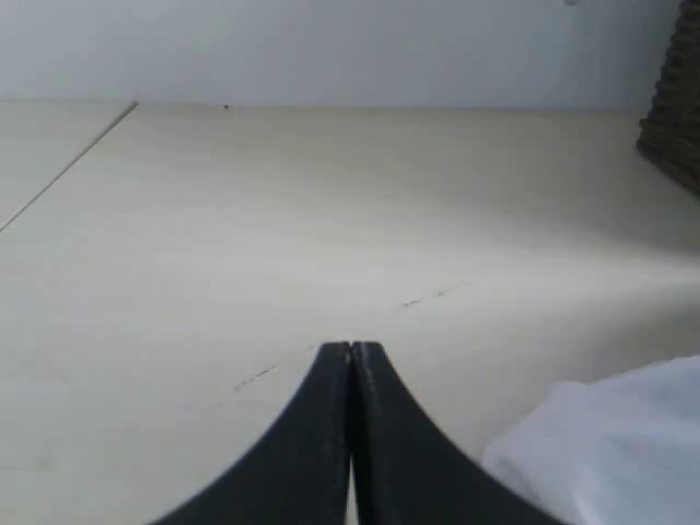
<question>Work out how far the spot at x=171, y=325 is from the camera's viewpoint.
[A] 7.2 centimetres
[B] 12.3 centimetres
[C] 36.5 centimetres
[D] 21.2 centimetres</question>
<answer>[C]</answer>
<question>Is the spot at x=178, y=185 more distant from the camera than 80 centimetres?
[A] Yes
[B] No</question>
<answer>[B]</answer>
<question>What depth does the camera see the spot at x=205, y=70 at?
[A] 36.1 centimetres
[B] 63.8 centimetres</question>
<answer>[B]</answer>
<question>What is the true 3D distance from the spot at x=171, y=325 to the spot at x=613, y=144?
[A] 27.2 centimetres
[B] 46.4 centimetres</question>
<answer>[B]</answer>
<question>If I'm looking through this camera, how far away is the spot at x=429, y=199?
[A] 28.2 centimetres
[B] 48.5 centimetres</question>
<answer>[B]</answer>
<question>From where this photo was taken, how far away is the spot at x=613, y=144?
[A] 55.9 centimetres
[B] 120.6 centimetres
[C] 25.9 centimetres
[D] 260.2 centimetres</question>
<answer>[A]</answer>
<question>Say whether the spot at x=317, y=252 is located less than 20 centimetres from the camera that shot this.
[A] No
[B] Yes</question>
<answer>[A]</answer>
